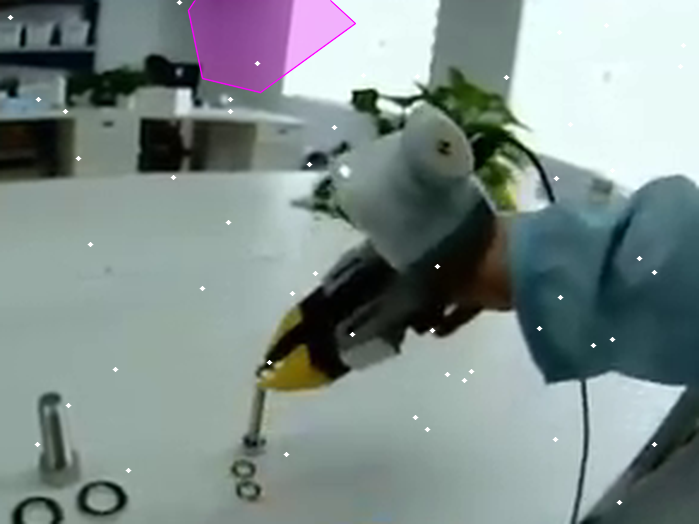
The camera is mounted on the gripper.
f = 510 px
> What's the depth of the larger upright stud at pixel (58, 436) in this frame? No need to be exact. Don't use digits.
One foot
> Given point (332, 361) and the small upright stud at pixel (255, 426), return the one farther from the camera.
The small upright stud at pixel (255, 426)
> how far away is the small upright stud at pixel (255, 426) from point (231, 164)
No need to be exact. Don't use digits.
Twelve feet
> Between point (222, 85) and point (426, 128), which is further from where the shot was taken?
Point (222, 85)
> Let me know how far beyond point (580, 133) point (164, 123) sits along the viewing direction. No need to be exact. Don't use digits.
Five feet
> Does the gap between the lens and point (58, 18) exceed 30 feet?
No
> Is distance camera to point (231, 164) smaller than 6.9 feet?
No
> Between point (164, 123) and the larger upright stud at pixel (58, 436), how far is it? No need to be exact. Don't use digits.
Fourteen feet
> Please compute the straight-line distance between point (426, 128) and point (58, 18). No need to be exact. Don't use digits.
Nineteen feet
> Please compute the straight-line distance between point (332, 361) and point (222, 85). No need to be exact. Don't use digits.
Nineteen feet
